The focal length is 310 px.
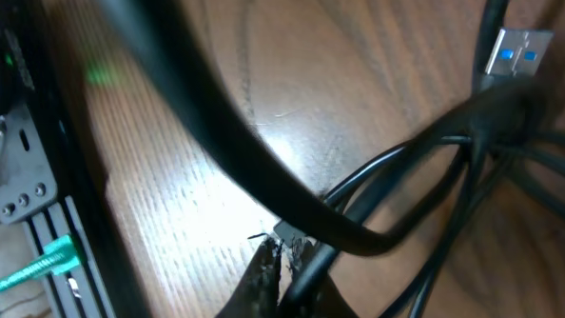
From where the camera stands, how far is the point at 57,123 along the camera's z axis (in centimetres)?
21.3

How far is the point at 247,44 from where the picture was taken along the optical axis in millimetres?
171

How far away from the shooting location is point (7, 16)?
0.210 metres

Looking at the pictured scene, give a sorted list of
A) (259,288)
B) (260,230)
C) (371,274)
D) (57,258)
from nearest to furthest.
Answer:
1. (259,288)
2. (371,274)
3. (260,230)
4. (57,258)

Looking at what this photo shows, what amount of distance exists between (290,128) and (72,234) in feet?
0.534

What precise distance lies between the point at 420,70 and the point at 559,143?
0.062 meters

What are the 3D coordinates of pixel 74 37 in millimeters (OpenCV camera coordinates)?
(-149, -87, 217)

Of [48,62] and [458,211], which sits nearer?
[458,211]

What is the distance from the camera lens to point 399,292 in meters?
0.152

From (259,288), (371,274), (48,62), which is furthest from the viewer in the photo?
(48,62)

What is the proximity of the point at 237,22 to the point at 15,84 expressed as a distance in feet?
0.515

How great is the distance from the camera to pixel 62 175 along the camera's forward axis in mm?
201

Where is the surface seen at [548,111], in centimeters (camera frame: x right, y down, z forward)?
(10.9, -1.9, 12.7)

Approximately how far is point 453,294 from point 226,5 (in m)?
0.190

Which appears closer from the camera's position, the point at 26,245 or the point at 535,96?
the point at 535,96

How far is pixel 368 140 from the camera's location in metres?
0.152

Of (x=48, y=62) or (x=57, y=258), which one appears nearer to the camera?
(x=57, y=258)

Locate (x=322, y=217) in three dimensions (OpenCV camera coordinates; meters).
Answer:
(0.008, 0.012, 0.061)

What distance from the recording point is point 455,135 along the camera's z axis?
0.437 ft

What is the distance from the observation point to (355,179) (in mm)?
153

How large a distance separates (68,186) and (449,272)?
23.1 centimetres

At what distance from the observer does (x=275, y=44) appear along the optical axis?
0.165 metres

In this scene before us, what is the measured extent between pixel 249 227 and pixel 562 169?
0.485 ft
